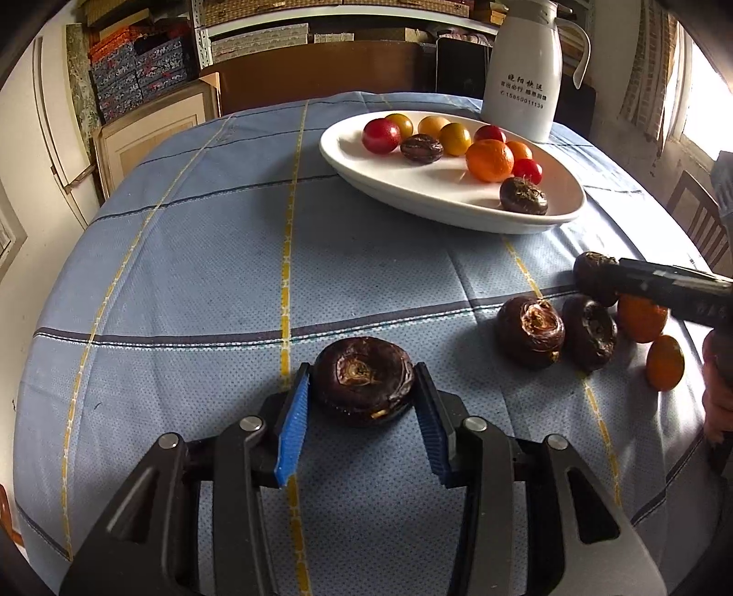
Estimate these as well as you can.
In this picture, how far from the camera is the white oval plate located at (348,170) in meters? -> 0.173 metres.
which is nearer, the blue checked cloth located at (183,275) or the point at (128,378) -> The point at (128,378).
Depth to the point at (261,391), please. Give it in meters. -> 0.123 metres.
The blue checked cloth located at (183,275) from the white oval plate located at (348,170), distance in meters? -> 0.135 metres.
